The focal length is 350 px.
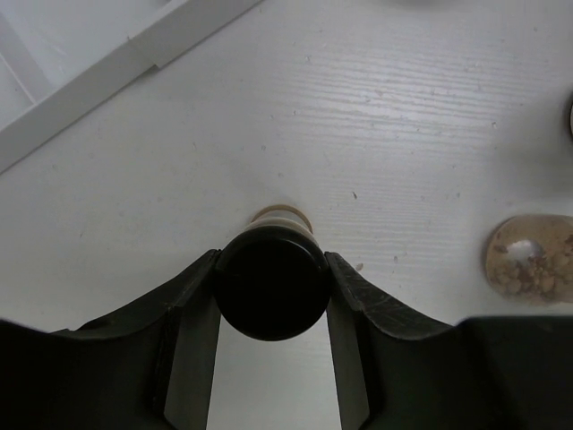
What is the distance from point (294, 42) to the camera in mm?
216

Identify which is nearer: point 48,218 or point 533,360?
point 533,360

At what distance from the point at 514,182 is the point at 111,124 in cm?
26.0

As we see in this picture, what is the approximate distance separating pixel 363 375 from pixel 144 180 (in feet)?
0.63

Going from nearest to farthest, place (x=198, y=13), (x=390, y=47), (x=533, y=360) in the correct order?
(x=533, y=360), (x=198, y=13), (x=390, y=47)

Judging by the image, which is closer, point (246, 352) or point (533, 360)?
point (533, 360)

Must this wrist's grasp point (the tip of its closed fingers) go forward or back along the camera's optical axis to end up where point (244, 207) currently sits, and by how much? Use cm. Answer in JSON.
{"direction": "forward", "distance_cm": 7.4}

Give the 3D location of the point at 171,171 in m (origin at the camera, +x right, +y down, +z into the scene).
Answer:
(-0.074, -0.031, 0.221)

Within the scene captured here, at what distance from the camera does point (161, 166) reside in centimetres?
22.1

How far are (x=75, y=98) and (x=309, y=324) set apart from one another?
17.9 cm

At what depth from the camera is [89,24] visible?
21.1cm

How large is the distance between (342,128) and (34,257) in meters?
0.21

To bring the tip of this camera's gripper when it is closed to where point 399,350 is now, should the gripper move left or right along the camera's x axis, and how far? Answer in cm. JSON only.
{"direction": "right", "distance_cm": 2.1}

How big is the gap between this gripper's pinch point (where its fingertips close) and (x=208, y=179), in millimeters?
95

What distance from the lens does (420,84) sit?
0.720 ft

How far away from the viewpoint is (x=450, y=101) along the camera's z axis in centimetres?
22.1

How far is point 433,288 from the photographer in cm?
23.0

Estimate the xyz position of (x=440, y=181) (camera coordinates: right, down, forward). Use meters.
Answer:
(0.098, -0.025, 0.225)

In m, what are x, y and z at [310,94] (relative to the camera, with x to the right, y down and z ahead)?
(0.013, -0.079, 0.219)

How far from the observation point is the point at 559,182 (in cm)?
22.6

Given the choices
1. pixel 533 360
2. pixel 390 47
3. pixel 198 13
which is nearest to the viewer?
pixel 533 360

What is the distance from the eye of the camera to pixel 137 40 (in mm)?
179

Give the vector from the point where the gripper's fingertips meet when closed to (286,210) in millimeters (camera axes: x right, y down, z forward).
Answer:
(4, -22, 75)

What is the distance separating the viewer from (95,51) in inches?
8.34

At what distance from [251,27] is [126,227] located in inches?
5.82

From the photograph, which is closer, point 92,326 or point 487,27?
point 92,326

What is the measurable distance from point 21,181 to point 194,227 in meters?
0.11
